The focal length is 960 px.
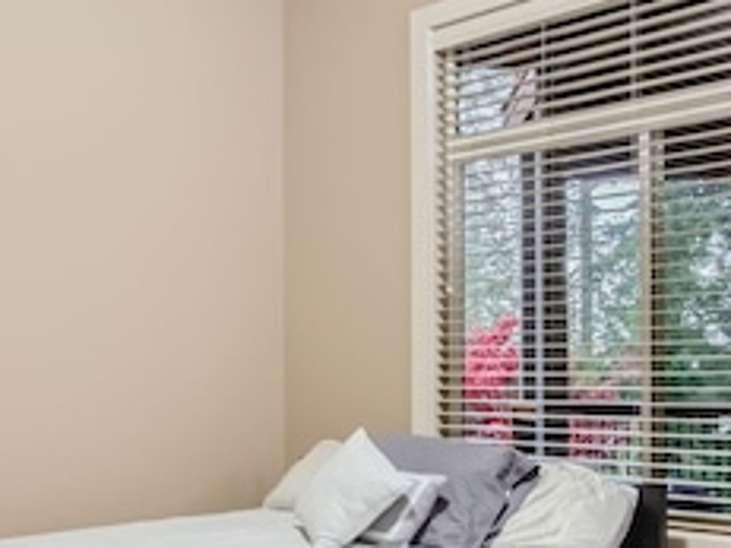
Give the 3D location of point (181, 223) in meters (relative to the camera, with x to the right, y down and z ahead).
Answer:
(-0.77, -0.19, 4.04)

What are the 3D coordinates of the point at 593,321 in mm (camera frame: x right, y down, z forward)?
(808, 183, 3453)

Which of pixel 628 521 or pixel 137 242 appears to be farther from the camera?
pixel 137 242

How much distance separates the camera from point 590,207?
3.52m

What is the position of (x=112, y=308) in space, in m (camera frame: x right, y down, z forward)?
(-0.99, 0.15, 3.75)

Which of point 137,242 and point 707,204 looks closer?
point 707,204

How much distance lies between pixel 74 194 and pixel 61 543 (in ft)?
4.82

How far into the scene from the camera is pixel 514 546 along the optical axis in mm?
2817

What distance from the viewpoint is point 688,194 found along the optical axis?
3.26 metres

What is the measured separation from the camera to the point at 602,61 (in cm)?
351

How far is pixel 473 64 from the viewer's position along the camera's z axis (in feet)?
12.8

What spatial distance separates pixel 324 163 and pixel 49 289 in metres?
1.36

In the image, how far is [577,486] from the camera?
2.97 meters

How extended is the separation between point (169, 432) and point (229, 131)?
1.34 meters

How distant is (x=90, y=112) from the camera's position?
3.78 m

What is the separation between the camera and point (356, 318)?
4.11 meters

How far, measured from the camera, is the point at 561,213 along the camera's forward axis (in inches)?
142

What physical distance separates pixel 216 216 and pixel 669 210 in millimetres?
1882

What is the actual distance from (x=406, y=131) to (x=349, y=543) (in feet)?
5.96

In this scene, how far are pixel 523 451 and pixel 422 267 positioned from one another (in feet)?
2.72
